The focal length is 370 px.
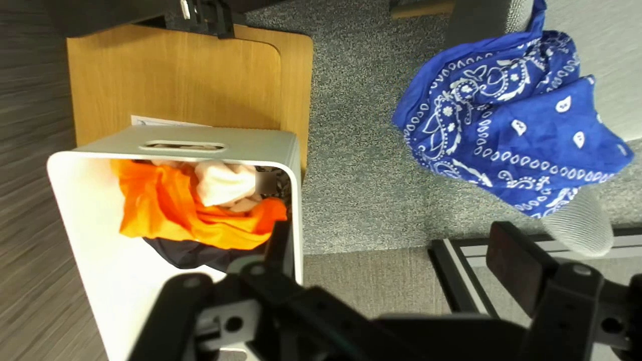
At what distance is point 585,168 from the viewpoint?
0.381 m

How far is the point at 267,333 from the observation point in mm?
115

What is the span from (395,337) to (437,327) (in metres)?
0.020

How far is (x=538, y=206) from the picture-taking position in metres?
0.430

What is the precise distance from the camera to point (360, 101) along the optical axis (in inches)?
47.69

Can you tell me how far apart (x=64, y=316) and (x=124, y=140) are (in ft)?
1.579

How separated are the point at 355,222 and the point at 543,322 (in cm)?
131.2

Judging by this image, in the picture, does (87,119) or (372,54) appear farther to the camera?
(372,54)

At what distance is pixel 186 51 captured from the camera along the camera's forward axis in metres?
0.525

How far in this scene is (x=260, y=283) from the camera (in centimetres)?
10.9

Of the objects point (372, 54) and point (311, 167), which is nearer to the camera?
point (372, 54)

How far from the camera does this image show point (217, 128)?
1.800 feet

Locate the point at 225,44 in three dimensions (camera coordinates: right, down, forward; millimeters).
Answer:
(-136, -194, 518)

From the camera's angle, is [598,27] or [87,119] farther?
[598,27]

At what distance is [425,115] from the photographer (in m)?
0.424

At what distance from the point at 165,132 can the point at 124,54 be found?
0.130 meters

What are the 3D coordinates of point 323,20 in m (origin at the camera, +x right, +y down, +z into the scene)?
(0.002, -0.495, 1.125)

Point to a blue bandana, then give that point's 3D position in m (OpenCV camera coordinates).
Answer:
[507,121], at (0.189, -0.063, 0.376)
